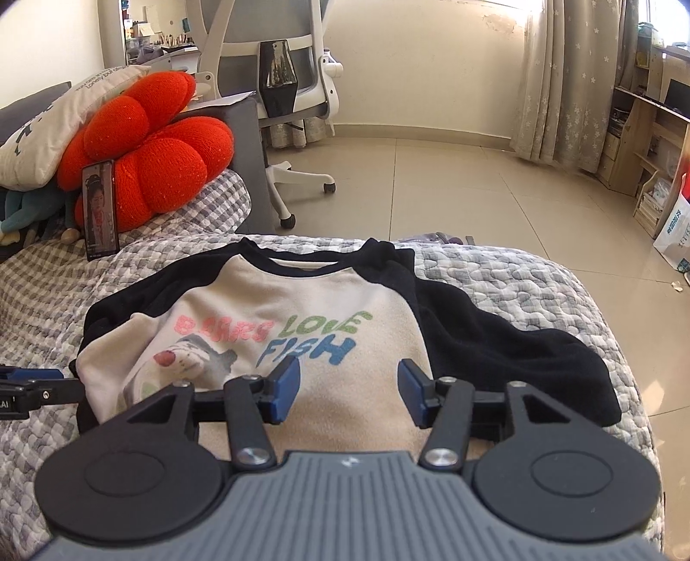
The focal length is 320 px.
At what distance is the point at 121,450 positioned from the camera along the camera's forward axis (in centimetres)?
4.9

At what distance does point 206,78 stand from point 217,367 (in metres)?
0.945

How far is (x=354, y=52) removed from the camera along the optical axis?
1.696 metres

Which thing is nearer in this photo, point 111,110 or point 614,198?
point 111,110

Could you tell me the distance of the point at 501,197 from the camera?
1.375m

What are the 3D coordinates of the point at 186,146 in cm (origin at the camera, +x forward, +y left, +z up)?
(47.4, 28.2, 24.4)

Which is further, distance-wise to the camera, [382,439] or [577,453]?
[382,439]

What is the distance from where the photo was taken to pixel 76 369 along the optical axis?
0.634ft

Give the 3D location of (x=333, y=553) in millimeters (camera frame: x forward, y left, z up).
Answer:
(34, 2, -38)

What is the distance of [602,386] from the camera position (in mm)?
177

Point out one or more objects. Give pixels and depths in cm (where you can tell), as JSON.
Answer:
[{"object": "bed", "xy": [509, 276], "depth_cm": 32.8}, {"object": "cream sweatshirt", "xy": [319, 311], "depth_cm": 26.5}, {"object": "white pillow", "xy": [56, 130]}, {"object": "red pumpkin-shaped knitted cushion", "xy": [160, 168], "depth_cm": 43.6}]

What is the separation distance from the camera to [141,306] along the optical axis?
0.295 metres

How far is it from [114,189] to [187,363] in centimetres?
38.7

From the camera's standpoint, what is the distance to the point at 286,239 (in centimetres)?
41.7

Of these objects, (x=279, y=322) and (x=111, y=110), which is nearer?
(x=279, y=322)

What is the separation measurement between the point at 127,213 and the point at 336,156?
149.7 centimetres

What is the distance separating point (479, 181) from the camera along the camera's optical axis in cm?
150.0

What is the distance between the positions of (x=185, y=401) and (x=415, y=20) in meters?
2.270
